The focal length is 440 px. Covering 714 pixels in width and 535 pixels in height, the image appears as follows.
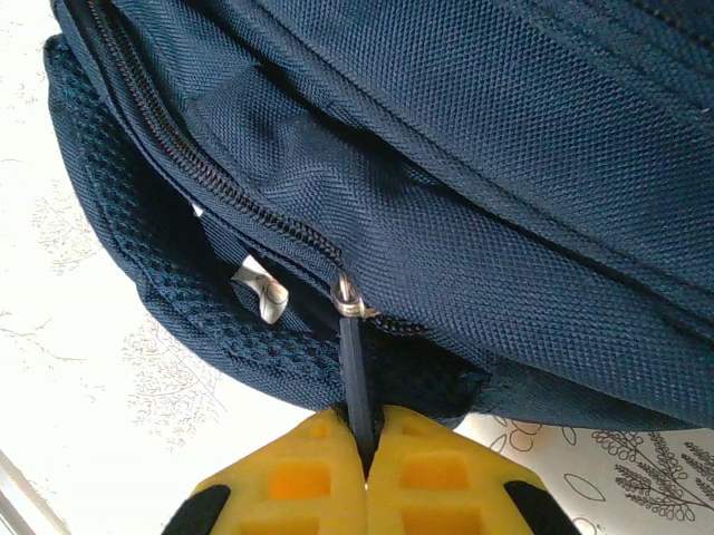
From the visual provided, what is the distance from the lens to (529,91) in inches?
2.69

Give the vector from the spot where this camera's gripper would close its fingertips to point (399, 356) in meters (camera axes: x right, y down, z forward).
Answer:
(0.008, -0.014, 0.011)

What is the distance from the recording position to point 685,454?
0.384ft

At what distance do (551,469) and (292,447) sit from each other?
0.299ft

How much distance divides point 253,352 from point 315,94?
6.7 cm

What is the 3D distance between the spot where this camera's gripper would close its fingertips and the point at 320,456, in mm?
24

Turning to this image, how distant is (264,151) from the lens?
0.311ft

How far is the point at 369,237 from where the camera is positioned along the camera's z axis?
0.085 metres

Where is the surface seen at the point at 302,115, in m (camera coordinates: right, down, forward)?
(-0.012, -0.032, 0.093)

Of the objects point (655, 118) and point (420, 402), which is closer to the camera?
point (655, 118)

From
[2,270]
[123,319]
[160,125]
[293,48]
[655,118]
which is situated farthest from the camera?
[2,270]

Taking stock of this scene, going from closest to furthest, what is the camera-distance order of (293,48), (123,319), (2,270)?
(293,48), (123,319), (2,270)

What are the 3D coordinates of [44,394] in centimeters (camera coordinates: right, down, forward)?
(-15.0, 6.0, 20.4)

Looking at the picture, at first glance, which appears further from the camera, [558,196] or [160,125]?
[160,125]

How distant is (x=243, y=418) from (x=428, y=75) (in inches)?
5.54

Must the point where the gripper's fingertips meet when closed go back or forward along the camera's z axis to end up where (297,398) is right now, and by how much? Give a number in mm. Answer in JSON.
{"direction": "forward", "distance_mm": 19}

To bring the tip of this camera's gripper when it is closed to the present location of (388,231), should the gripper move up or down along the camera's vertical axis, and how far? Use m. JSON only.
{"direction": "up", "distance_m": 0.042}

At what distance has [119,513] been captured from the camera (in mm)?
181

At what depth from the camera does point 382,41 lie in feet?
0.240

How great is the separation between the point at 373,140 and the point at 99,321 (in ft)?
0.561

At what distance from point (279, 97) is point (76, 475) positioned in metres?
0.195

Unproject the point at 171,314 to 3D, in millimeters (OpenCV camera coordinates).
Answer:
(-52, 13, 120)

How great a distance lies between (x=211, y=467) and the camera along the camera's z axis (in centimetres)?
16.8

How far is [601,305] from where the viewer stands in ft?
0.242

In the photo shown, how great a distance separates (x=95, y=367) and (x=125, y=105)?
13.5cm

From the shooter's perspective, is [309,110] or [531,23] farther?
[309,110]

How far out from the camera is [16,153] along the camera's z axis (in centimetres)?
23.2
